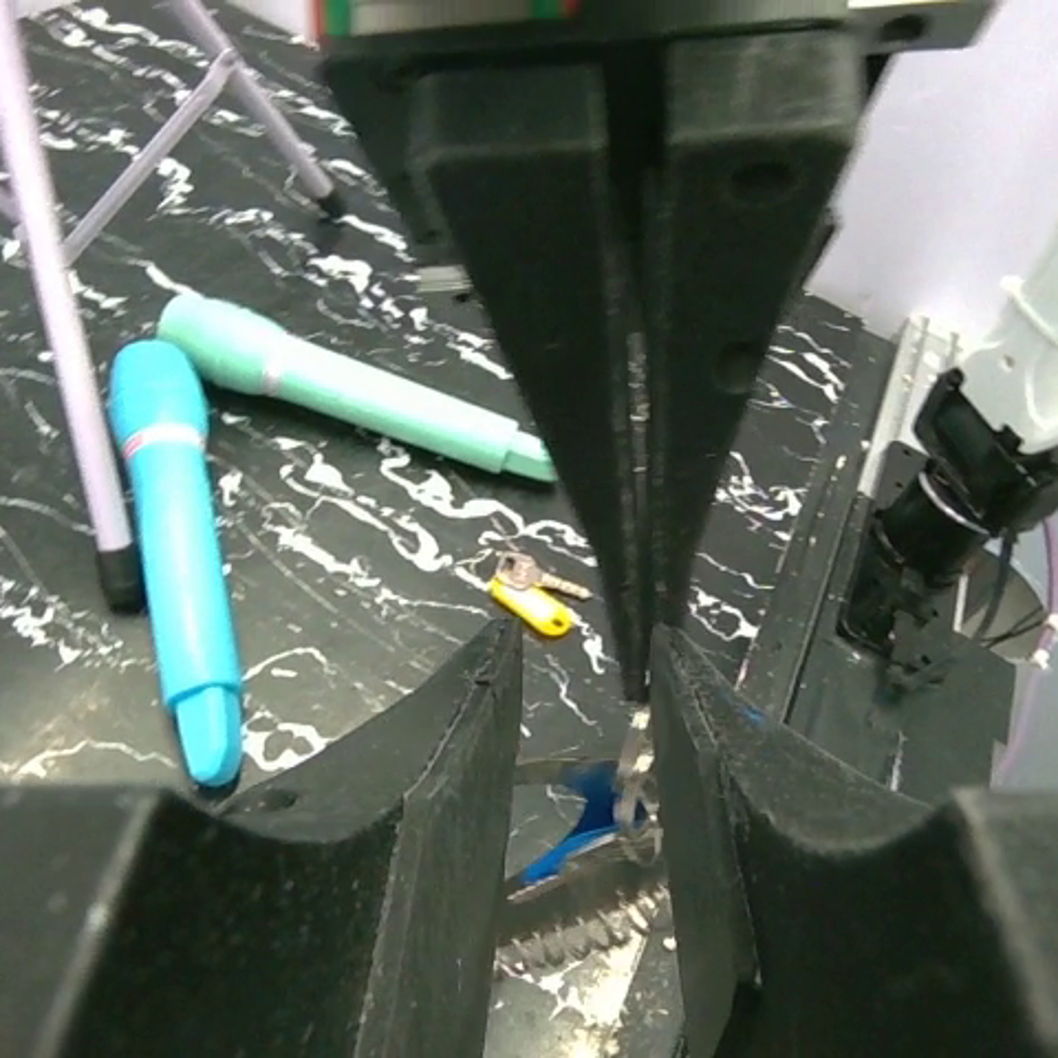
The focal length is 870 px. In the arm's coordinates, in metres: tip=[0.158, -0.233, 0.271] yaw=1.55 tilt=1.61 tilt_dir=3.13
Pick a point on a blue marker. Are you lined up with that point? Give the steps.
Blue marker: at (157, 397)
Going straight down, the gripper lands at: (407, 1006)
Gap right in the image: about -0.166 m
Gap up in the image: about 0.247 m
Image right, in the arm's axes = (cos(yaw), sin(yaw)) = (cos(1.55), sin(1.55)) = (0.021, 1.000)
Image up, in the arm's axes = (-sin(yaw), cos(yaw)) = (-1.000, 0.021)
Move = gap right * image right + gap up * image up = -0.166 * (0.021, 1.000) + 0.247 * (-1.000, 0.021) = (-0.250, -0.161) m
New position = tip + move = (0.158, -0.233) + (-0.250, -0.161) = (-0.092, -0.394) m
Length of the move = sqrt((-0.250)^2 + (-0.161)^2) = 0.297 m
Lined up (within 0.02 m)? 0.297 >= 0.02, so no
